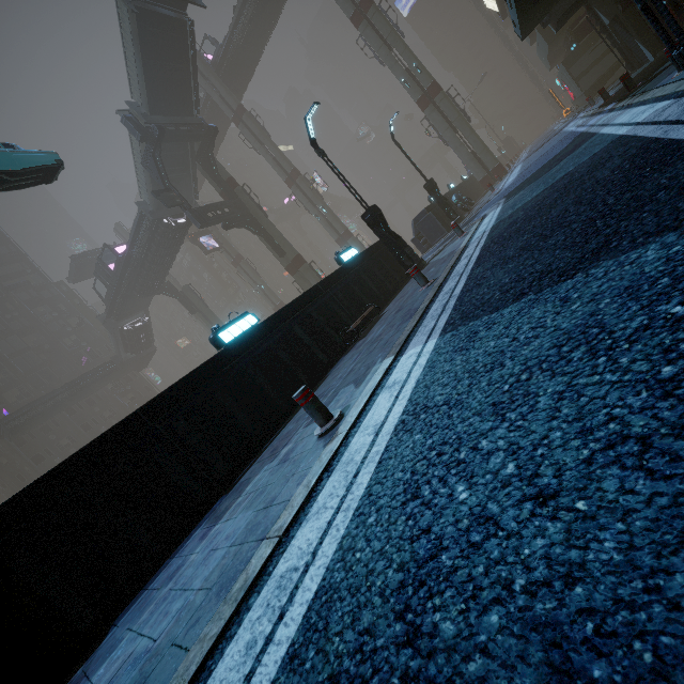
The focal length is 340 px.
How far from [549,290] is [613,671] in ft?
8.68

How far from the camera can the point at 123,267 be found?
33.7 m

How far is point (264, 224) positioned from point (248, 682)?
32719mm

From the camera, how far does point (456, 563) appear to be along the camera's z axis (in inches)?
53.6

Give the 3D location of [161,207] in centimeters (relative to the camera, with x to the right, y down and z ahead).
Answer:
(-1550, -1155, 2944)

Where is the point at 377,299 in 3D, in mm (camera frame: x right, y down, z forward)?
(1211, -1428, 11570)

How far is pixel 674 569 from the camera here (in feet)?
2.89

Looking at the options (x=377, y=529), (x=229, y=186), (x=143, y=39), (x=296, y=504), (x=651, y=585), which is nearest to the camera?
(x=651, y=585)

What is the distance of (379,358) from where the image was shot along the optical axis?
5.53 metres

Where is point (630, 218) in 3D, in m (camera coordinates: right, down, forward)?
(2.43, -1.04, 2.89)

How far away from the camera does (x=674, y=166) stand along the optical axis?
312 cm

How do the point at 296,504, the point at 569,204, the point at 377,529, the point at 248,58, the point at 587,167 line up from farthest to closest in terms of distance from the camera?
1. the point at 248,58
2. the point at 587,167
3. the point at 569,204
4. the point at 296,504
5. the point at 377,529

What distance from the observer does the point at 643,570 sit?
0.92 meters

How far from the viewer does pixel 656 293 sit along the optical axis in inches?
72.2

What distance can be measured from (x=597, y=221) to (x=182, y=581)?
562 cm

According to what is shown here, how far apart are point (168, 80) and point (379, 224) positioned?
23.6m

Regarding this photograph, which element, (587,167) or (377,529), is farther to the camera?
(587,167)

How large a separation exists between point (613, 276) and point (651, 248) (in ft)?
0.89

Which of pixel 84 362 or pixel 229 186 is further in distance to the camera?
pixel 84 362

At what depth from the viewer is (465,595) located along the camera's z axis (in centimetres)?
123

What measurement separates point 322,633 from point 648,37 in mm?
22134

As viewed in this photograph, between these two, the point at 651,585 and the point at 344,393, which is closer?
the point at 651,585

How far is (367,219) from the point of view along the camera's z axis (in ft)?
42.2
